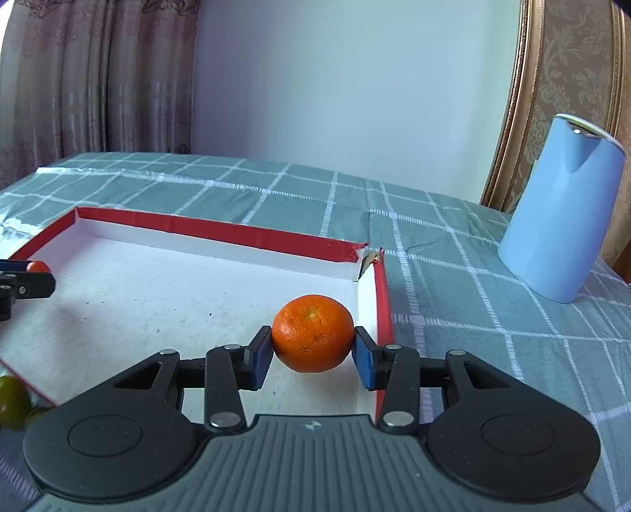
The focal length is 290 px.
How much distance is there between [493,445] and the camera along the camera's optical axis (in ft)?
0.14

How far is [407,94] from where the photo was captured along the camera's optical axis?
83.3 cm

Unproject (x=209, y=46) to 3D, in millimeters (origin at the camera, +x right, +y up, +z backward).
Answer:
(-444, 927, -951)

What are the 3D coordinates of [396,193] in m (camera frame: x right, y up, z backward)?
(0.149, 0.123, -0.499)

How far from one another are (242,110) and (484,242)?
1.05 metres

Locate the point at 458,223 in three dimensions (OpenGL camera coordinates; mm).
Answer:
(237, 66, -436)

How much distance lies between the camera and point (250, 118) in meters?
1.07

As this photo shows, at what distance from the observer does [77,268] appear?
215mm

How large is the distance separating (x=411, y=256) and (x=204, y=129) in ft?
3.92

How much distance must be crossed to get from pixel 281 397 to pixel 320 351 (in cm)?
6.1

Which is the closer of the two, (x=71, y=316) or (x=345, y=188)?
(x=71, y=316)

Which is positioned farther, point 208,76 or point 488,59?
point 208,76

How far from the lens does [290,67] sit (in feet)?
3.00

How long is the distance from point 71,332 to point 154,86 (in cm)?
119.3

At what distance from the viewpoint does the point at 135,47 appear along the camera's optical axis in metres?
0.69

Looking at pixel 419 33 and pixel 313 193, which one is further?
pixel 419 33

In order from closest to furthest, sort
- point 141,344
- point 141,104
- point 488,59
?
point 141,344 → point 488,59 → point 141,104

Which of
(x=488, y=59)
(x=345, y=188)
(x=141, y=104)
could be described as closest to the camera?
(x=345, y=188)

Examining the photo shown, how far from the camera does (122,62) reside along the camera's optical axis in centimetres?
67.5

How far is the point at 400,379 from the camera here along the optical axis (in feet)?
0.24

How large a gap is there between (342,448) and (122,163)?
2.115 feet

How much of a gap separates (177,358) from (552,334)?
33.6 centimetres

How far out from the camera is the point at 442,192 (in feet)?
3.10
